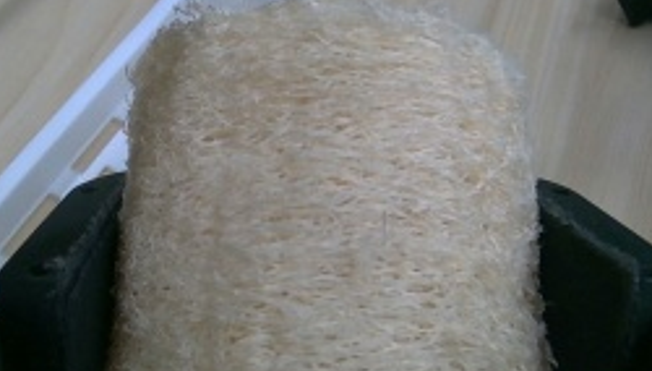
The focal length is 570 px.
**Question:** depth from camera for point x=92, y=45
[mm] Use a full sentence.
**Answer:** The range from the camera to point x=92, y=45 is 194 millimeters.

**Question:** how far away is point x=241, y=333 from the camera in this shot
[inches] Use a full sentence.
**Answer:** From the viewpoint of this photo, point x=241, y=333 is 2.6 inches away.

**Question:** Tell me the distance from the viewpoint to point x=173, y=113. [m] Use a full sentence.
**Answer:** From where the picture was taken, point x=173, y=113 is about 0.073 meters away.

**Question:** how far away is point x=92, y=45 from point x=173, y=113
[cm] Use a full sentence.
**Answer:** In the real scene, point x=173, y=113 and point x=92, y=45 are separated by 14.3 centimeters, point to point.

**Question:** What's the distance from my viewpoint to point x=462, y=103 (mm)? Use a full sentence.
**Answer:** From the viewpoint of this photo, point x=462, y=103 is 77 millimeters away.

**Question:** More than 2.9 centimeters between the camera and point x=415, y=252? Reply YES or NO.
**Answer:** YES

